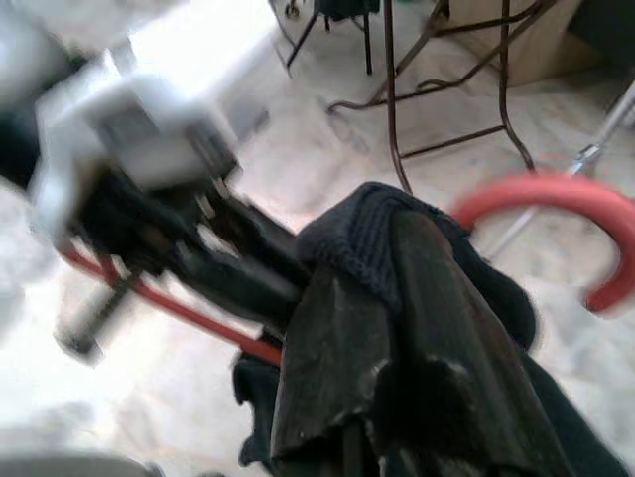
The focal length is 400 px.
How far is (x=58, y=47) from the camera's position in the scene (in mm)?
146

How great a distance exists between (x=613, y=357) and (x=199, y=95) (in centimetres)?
103.6

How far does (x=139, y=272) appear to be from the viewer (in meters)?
0.139

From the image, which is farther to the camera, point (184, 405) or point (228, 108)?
point (184, 405)

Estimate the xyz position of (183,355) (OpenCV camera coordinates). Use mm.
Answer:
(-287, 251, 823)

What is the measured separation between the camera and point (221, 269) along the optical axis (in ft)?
0.414

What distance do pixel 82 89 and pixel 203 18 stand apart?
1.44 inches

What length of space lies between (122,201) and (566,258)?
103.5 centimetres

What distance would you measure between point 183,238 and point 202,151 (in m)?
0.035

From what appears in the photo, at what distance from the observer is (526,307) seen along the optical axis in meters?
0.122

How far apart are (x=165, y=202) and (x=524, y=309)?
11.4 centimetres

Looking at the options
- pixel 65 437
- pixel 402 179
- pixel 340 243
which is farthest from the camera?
pixel 402 179

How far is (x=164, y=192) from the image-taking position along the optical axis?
0.396 feet

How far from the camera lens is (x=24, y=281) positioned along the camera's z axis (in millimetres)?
895

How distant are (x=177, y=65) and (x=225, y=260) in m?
0.061

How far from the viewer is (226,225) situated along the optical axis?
0.135 metres

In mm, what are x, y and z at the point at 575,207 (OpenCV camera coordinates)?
(55, -6, 86)

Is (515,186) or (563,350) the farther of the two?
(563,350)

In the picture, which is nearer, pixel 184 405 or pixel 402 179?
pixel 184 405

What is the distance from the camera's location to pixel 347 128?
113.1 cm

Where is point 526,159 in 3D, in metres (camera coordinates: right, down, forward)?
(0.552, -0.201, 1.074)

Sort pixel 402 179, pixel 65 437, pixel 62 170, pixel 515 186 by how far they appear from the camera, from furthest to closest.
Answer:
pixel 402 179 > pixel 65 437 > pixel 62 170 > pixel 515 186

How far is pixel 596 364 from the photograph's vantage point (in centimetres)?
83.7
